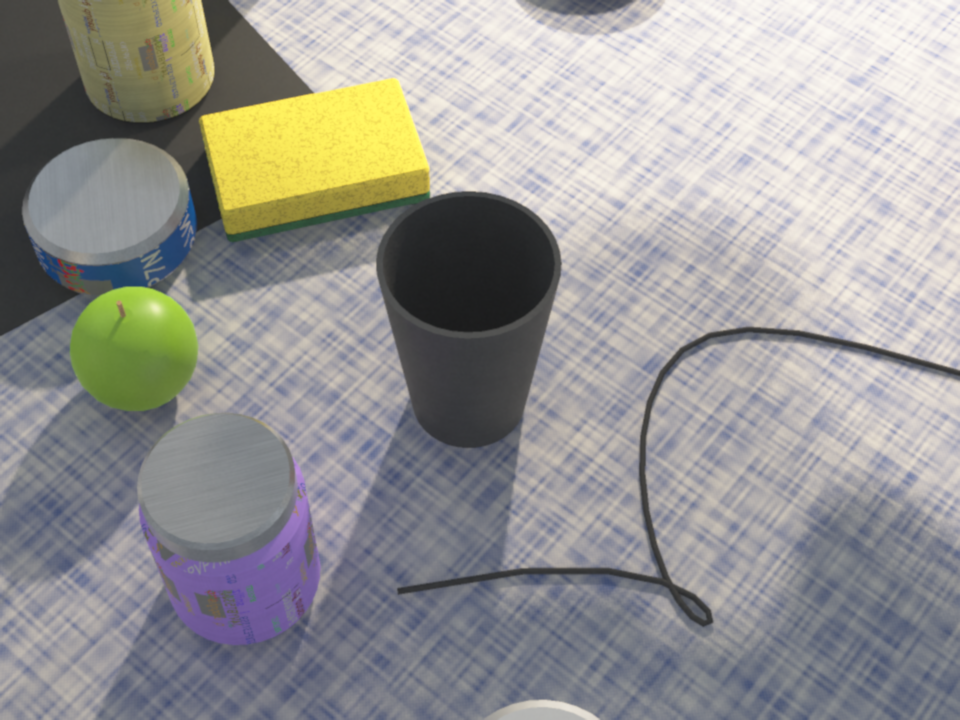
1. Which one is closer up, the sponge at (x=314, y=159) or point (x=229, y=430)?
point (x=229, y=430)
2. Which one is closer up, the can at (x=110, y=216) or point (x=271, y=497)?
point (x=271, y=497)
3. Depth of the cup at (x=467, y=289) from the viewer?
0.694 meters
